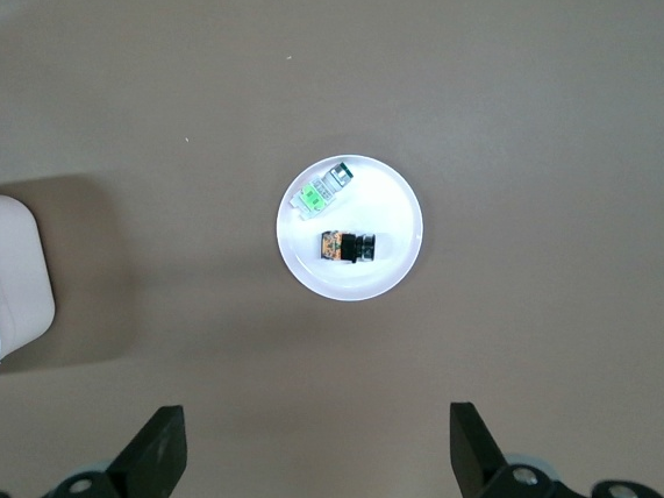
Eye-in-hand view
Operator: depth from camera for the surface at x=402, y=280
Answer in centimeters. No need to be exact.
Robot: I'd estimate 59 cm.
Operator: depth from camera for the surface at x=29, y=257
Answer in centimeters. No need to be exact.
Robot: Roughly 58 cm.
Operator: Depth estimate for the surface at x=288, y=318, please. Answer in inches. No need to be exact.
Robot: About 24 in from the camera.
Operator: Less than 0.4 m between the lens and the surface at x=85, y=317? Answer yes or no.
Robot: No
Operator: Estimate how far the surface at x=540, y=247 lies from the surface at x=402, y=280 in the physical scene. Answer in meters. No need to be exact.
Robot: The distance is about 0.18 m.
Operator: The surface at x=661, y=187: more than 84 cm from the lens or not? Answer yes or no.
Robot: No
